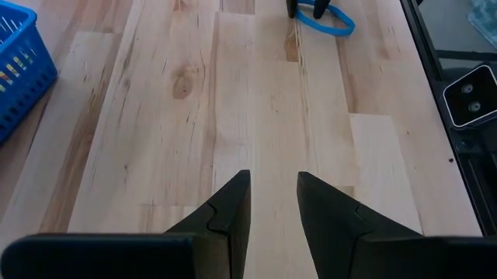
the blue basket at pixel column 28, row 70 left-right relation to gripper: Left
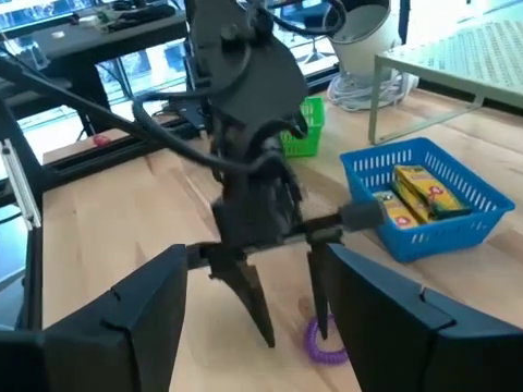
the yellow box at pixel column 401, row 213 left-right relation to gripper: Right
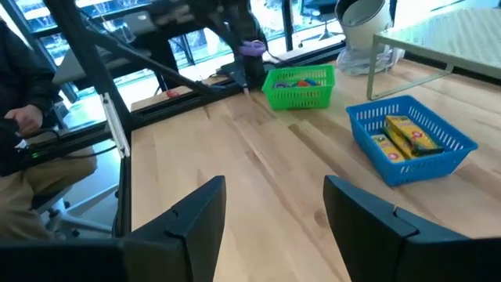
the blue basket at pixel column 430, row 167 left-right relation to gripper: Right
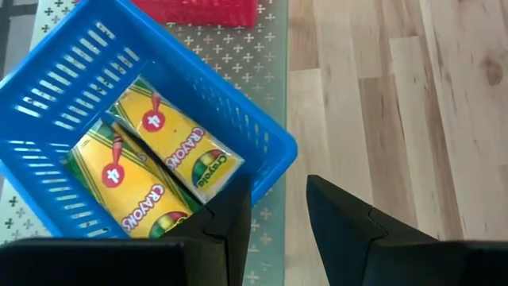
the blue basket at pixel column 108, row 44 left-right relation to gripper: Left
